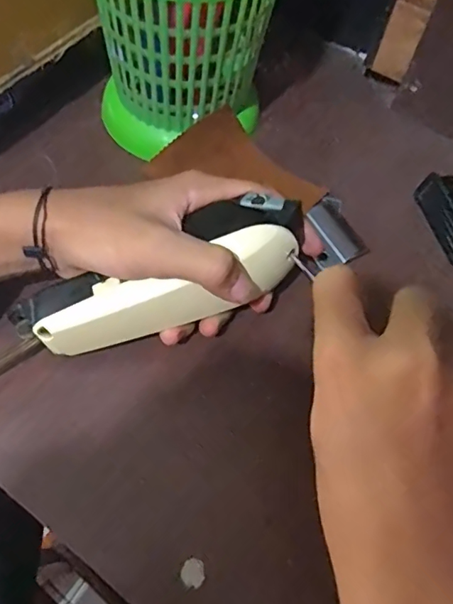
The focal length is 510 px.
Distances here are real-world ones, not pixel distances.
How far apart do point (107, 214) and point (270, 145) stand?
0.18 meters

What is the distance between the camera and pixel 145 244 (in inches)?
8.98

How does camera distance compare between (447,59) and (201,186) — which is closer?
(201,186)

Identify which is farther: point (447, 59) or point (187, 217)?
point (447, 59)

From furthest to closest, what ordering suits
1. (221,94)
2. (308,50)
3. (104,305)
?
1. (308,50)
2. (221,94)
3. (104,305)

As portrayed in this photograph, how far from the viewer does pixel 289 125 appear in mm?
387

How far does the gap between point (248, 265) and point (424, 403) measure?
0.11 meters

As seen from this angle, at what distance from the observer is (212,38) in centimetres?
27.9

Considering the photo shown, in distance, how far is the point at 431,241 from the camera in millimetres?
343

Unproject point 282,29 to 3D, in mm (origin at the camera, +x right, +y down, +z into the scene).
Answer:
(47, -226, 416)

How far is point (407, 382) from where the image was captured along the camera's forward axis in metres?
0.18

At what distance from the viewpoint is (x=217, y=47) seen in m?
0.29

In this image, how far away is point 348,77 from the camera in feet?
1.36

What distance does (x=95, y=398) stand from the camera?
0.28 m

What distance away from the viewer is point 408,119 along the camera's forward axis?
39.6cm

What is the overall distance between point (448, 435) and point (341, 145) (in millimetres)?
265

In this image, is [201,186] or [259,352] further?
[259,352]

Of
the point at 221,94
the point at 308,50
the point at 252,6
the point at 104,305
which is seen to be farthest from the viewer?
the point at 308,50

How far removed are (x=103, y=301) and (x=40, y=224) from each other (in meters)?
0.05

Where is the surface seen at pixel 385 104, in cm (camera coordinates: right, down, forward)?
(12.6, -15.6, 40.4)

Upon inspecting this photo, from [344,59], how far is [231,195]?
0.24 meters

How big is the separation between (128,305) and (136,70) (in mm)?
156

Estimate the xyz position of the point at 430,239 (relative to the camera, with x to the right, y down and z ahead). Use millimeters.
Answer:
(134, -42, 343)
